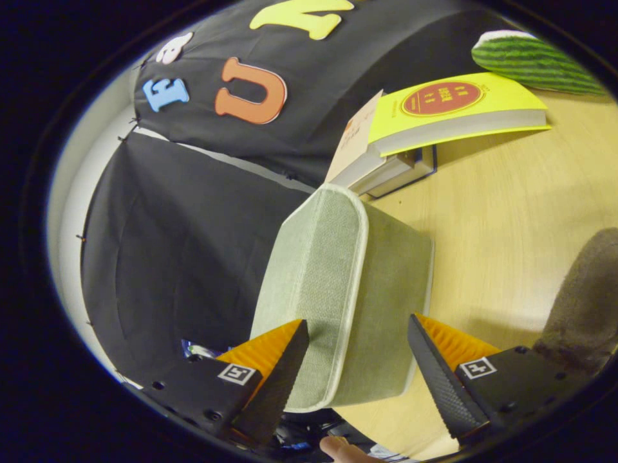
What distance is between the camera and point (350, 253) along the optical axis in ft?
0.515

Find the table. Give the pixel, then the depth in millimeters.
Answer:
(515,212), 121 millimeters

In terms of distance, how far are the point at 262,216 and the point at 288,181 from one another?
229mm

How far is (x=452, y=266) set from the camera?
171 mm

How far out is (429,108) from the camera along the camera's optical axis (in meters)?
0.194

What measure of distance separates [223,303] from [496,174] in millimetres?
1174

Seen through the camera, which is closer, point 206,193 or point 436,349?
point 436,349

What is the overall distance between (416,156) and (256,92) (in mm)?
650

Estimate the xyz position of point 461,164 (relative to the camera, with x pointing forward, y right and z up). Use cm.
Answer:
(20.8, 19.7, 10.6)

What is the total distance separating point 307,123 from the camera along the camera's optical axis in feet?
2.116

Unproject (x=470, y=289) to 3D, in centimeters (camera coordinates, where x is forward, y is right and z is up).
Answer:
(14.1, 14.5, -6.3)

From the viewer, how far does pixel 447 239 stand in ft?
0.629

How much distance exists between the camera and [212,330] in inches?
36.90

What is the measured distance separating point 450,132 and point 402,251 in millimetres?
185

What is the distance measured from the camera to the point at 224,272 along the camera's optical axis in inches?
38.27

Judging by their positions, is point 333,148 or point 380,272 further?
point 333,148

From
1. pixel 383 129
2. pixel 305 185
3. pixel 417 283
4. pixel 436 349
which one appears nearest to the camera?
pixel 436 349

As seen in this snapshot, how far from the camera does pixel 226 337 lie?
959mm
